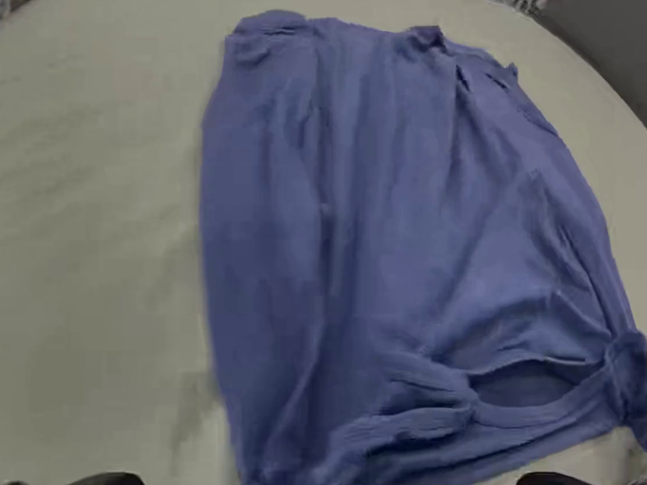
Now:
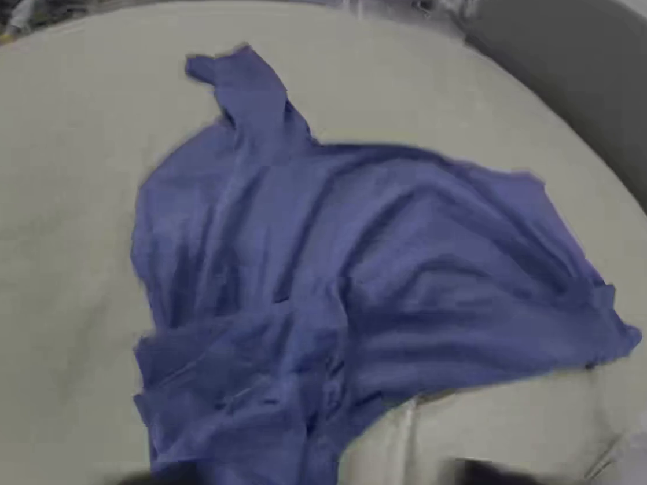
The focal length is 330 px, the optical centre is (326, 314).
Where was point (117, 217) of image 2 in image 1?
[158, 118]
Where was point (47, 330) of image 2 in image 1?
[59, 219]
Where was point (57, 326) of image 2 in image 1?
[70, 215]
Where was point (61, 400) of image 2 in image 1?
[55, 291]
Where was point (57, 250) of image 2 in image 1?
[88, 146]
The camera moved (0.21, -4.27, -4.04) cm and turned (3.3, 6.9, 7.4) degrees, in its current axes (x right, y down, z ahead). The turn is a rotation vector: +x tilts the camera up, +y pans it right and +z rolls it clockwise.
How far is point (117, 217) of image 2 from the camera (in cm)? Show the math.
In image 1: (158, 118)
Lens distortion: too large to triangulate
Depth by eye ≈ 24.9 cm
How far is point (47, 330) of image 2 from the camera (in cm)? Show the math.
In image 1: (59, 219)
Lens distortion: too large to triangulate
Depth by eye ≈ 19.2 cm
